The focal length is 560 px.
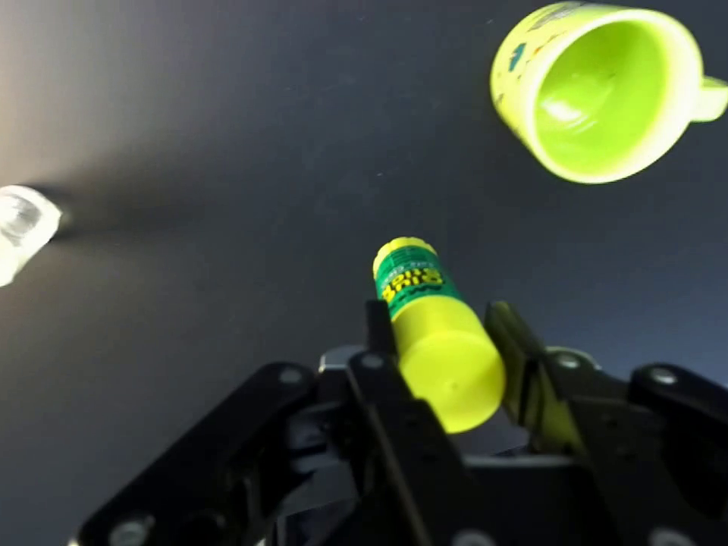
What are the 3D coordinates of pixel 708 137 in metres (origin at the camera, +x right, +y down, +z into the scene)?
(0.245, -0.096, 0.407)

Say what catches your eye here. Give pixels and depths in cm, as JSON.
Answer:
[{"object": "mug", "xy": [521, 87], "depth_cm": 29.3}]

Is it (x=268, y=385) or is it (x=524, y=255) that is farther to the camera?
(x=524, y=255)

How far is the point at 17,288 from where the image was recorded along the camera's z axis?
0.449m

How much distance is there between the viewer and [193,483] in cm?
8.8

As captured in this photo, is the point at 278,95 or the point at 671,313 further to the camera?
the point at 671,313

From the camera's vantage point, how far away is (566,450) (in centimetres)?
10.4

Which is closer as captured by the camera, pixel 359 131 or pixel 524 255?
pixel 359 131

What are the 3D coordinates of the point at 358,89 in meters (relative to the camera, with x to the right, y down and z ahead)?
(-0.004, -0.126, 0.381)

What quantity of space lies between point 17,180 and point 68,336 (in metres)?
0.141

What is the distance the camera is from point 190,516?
0.082 meters

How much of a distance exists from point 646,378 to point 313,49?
1.029ft

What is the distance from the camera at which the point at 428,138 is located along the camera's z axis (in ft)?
1.311

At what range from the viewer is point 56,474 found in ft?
1.825

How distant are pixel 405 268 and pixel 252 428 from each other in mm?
97

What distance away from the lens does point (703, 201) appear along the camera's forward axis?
0.432 meters

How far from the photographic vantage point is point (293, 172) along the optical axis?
408 mm

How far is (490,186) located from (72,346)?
0.378 m
